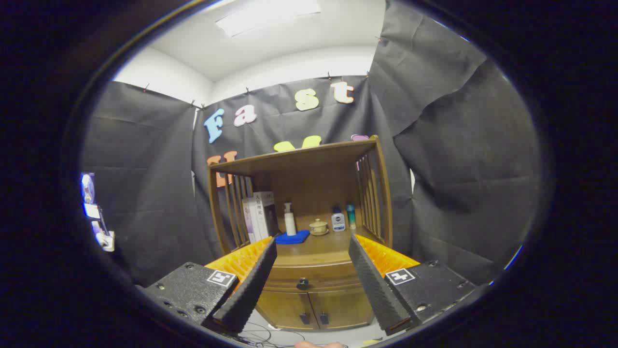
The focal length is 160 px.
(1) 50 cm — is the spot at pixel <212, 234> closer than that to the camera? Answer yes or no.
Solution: No
